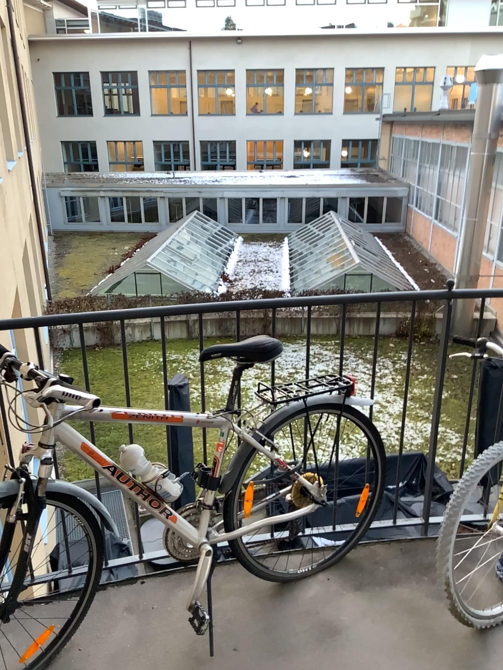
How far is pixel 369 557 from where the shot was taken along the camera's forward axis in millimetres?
2125

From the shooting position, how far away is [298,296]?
6.26ft

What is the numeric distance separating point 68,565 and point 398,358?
4.32 feet

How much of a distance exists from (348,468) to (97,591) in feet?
3.29

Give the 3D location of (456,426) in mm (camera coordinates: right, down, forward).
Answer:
(815, 393, 2205)

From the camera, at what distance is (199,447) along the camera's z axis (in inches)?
69.7

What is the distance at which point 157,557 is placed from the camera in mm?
2057

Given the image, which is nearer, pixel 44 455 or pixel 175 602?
pixel 44 455

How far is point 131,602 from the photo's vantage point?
1921 millimetres

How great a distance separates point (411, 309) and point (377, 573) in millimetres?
983

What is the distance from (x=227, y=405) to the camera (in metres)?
1.78

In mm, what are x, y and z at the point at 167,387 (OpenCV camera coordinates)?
(-253, 183, 1702)

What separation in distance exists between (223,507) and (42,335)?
0.82 meters

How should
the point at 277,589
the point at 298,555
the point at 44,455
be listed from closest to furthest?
the point at 44,455
the point at 277,589
the point at 298,555

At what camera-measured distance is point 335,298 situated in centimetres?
190

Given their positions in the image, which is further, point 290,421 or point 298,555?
point 298,555

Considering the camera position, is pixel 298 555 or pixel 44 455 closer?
pixel 44 455

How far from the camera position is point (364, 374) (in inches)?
79.4

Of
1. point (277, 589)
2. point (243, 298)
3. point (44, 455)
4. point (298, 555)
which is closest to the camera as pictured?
point (44, 455)

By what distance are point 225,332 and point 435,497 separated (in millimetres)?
1135

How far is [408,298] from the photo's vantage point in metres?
1.96

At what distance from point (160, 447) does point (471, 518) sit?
992 mm

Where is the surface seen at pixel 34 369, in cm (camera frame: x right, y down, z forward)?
(-59, 11, 151)
